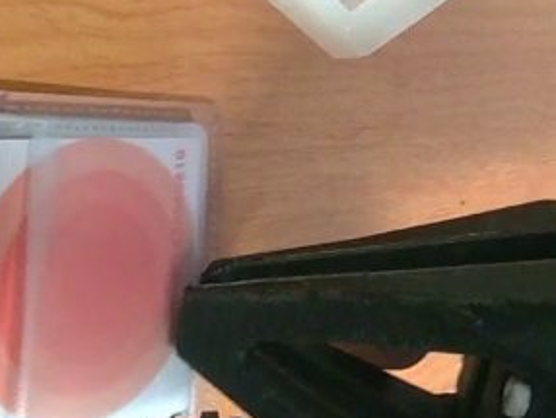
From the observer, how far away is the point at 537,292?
0.406ft

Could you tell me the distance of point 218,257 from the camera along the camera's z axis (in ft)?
0.590

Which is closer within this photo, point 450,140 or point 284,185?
point 284,185

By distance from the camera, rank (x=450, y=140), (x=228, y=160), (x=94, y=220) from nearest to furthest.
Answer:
(x=94, y=220), (x=228, y=160), (x=450, y=140)

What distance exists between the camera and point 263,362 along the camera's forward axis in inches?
5.96

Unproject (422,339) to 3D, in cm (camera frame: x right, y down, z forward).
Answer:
(2.4, 2.2, 13.0)

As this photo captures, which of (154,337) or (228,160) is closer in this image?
(154,337)

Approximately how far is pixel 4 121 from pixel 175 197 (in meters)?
0.043

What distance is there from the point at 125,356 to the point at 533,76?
0.248m

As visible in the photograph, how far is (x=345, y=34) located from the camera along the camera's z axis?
0.503 feet

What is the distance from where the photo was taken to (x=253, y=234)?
0.190m

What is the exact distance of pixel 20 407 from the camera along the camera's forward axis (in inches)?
5.04

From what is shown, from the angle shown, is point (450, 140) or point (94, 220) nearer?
point (94, 220)

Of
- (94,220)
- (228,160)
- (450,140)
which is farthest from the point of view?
(450,140)

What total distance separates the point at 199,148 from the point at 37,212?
0.045m

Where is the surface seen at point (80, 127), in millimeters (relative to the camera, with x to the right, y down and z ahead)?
(-36, -15, 134)

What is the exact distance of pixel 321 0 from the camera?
144 mm

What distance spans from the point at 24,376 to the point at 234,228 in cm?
6.9

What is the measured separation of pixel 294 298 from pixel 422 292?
0.077 ft

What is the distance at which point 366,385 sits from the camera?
0.542ft

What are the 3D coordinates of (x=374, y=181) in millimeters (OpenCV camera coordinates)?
(28, -8, 235)

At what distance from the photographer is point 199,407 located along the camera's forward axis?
170 mm
